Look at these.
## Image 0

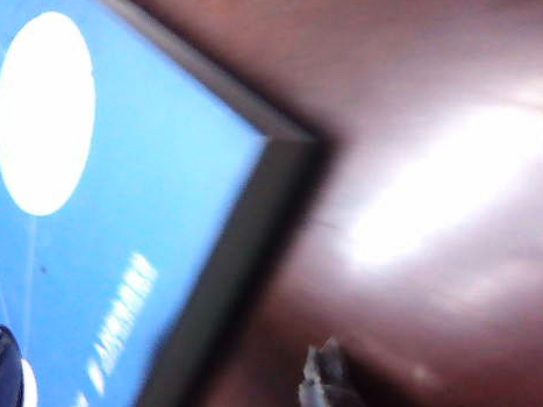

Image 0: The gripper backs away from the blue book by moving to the right.
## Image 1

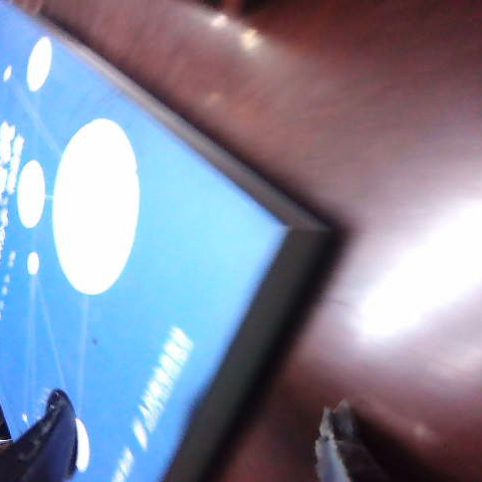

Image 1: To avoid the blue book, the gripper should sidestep right.
